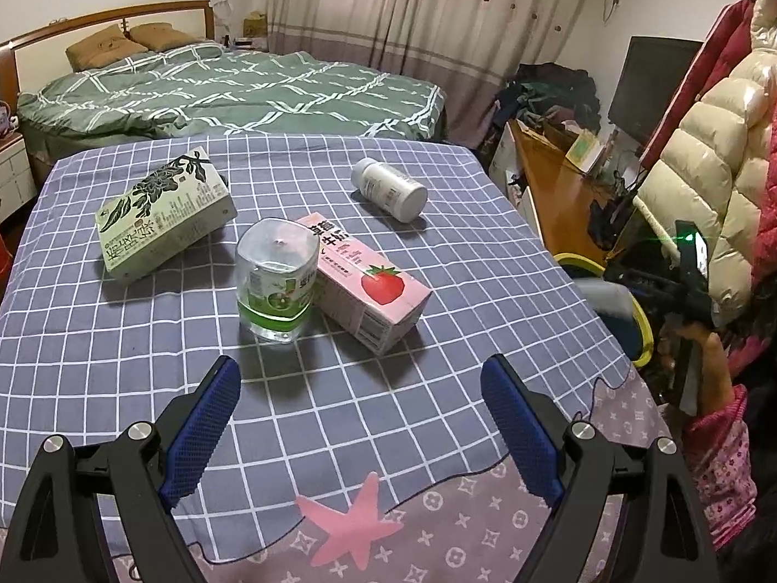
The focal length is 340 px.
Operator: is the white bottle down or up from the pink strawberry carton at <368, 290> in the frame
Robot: up
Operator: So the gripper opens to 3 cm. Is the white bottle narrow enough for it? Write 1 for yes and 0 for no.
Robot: 0
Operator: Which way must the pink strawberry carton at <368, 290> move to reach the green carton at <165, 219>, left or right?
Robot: left
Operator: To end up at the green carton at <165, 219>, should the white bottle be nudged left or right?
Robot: left
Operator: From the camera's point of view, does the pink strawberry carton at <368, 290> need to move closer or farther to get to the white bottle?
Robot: farther
